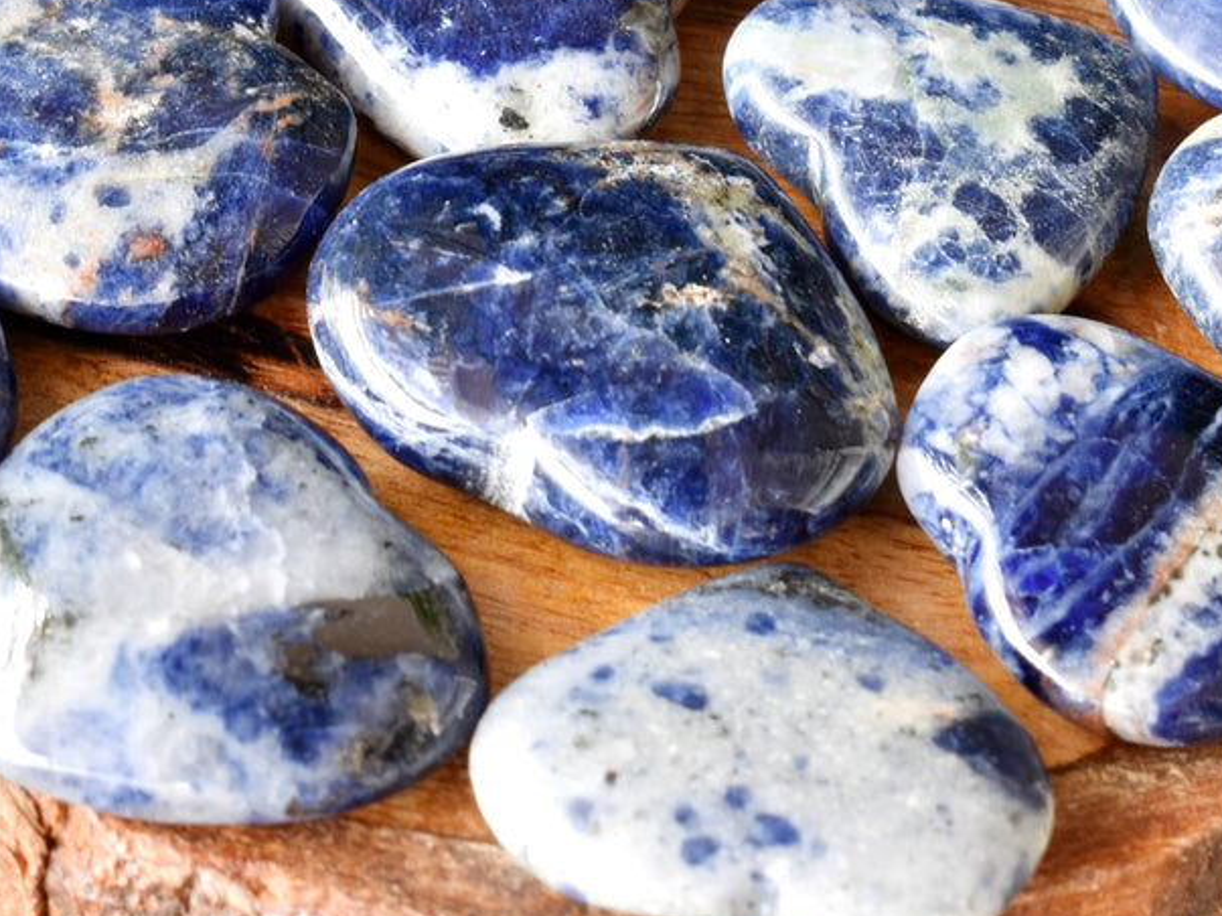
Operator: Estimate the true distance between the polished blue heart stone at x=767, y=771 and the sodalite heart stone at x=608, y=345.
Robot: 3.9 cm.
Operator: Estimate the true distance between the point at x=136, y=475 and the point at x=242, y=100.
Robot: 3.9 cm.
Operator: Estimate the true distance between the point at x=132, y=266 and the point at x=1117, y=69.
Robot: 8.9 cm.
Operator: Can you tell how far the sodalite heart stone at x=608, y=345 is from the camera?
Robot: 29.6 cm.
